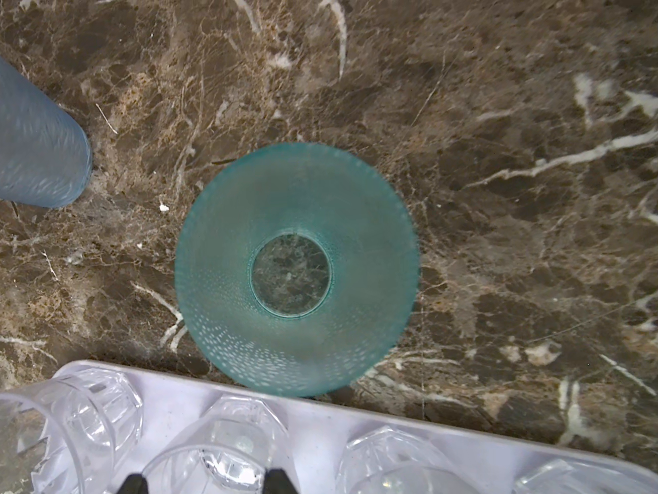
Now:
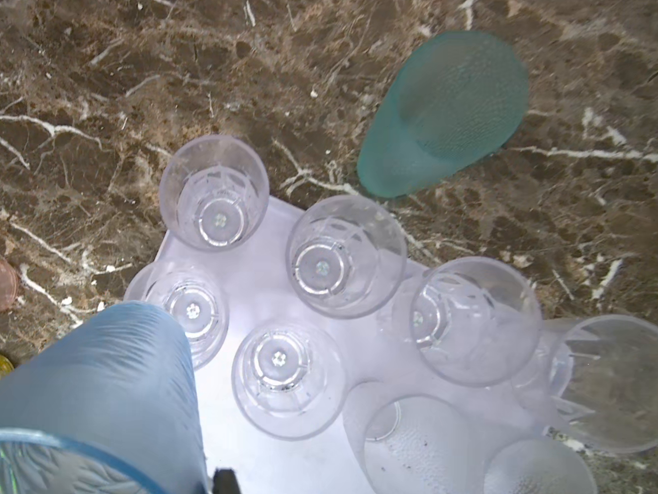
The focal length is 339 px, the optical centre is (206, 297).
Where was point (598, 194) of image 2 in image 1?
[645, 211]
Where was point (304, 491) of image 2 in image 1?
out of view
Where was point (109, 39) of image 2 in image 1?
out of view
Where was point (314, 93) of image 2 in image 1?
[164, 207]
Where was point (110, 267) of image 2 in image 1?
[8, 493]
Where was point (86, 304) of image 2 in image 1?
out of view
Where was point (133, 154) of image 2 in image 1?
out of view
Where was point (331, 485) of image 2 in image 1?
out of view
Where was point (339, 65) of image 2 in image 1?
[182, 157]
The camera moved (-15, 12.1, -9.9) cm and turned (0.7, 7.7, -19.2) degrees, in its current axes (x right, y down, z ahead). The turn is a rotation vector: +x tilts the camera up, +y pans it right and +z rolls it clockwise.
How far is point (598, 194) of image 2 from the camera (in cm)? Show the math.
Match in image 1: (645, 211)
Lens distortion: small, but non-square pixels can throw off triangulation
Estimated depth ≈ 30.7 cm
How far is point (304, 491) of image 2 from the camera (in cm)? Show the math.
Match in image 1: out of view, so can't triangulate
Estimated depth ≈ 32.8 cm
